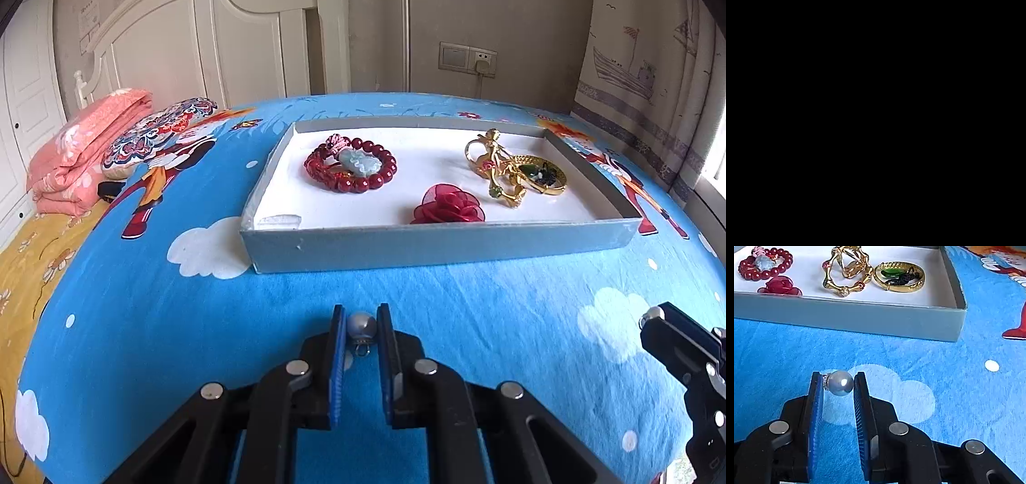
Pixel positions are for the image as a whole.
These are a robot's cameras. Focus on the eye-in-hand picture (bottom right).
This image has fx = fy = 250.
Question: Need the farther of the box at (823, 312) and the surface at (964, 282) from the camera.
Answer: It would be the surface at (964, 282).

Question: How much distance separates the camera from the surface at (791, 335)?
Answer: About 7.9 in.

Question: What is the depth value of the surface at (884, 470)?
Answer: Close to 2.7 in.

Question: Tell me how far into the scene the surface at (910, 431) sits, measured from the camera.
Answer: It's roughly 3.2 in from the lens.

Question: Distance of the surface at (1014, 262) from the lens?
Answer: 13.9 in, roughly.

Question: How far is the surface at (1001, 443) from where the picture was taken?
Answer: Somewhere near 5.5 in.

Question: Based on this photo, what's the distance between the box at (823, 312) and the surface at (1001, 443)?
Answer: About 6.4 in, straight-line.

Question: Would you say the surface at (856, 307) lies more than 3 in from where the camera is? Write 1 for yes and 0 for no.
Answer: 1

